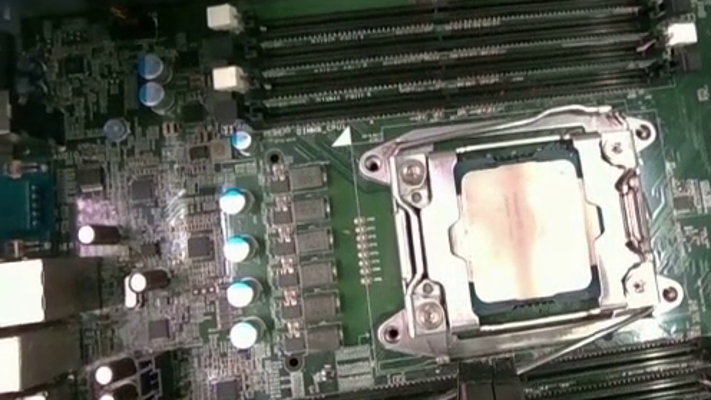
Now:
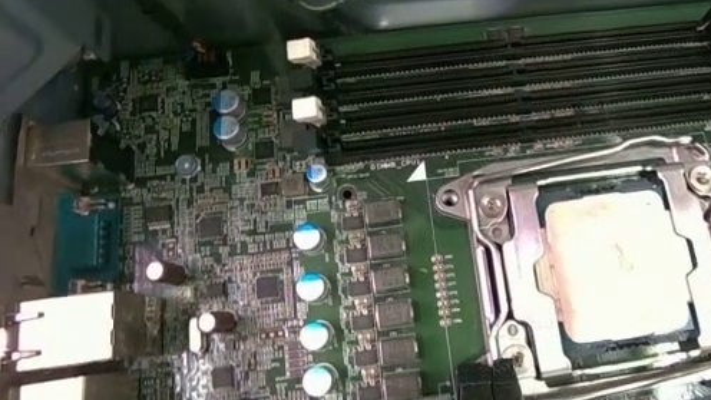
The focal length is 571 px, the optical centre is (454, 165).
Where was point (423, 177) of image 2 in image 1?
[348, 141]
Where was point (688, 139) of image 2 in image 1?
[608, 108]
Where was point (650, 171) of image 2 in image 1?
[567, 140]
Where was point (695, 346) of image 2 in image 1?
[596, 305]
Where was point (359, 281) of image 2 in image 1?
[285, 242]
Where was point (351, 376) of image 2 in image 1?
[278, 328]
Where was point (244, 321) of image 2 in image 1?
[177, 279]
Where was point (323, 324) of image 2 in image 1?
[249, 282]
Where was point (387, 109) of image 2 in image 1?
[313, 75]
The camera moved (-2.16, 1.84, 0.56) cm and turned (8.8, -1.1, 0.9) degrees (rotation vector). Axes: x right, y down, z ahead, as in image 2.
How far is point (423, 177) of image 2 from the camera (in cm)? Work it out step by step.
In image 1: (348, 141)
Lens distortion: small
Without the rotation = (348, 141) rotated by (-8.8, 1.1, -0.9) degrees = (359, 231)
Shift in x = 359 - 423 = -64 px
Pixels from centre = 359 - 454 = -95 px
Depth = (focal length * move right - pixels from centre * move ahead) / shift = (571 * (-2.16) - (-95) * 0.56) / (-64) = (-1233.36 - (-53.2)) / (-64) = -1180.16 / (-64) = 18.4 cm
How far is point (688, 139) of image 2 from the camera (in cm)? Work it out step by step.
In image 1: (608, 108)
Lens distortion: small
Without the rotation = (608, 108) rotated by (-8.8, 1.1, -0.9) degrees = (619, 193)
Shift in x = 619 - 688 = -69 px
Pixels from centre = 619 - 454 = 165 px
Depth = (focal length * move right - pixels from centre * move ahead) / shift = (571 * (-2.16) - 165 * 0.56) / (-69) = (-1233.36 - 92.4) / (-69) = -1325.76 / (-69) = 19.2 cm
